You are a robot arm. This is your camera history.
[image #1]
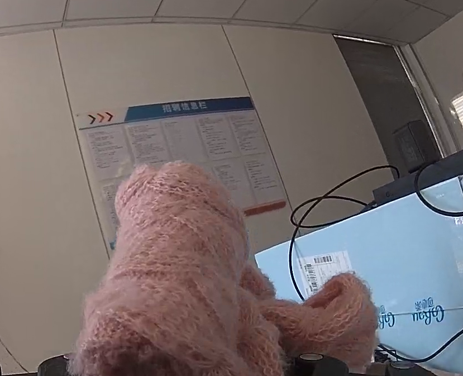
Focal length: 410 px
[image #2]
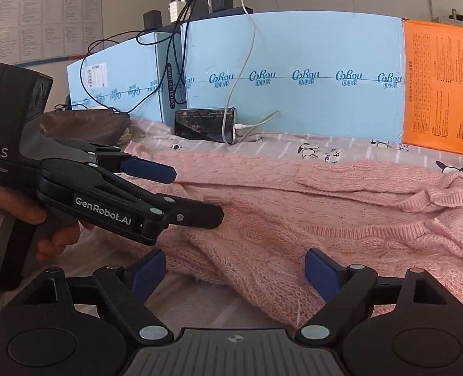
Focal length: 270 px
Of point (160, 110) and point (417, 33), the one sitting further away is point (160, 110).
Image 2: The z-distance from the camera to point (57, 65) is 187 centimeters.
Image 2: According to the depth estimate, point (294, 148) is 43 centimeters from the camera.
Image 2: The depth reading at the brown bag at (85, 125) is 57 centimeters.
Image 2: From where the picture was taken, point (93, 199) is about 14 centimeters away.
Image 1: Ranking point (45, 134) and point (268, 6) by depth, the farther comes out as point (268, 6).
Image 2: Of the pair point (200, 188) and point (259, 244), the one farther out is point (200, 188).
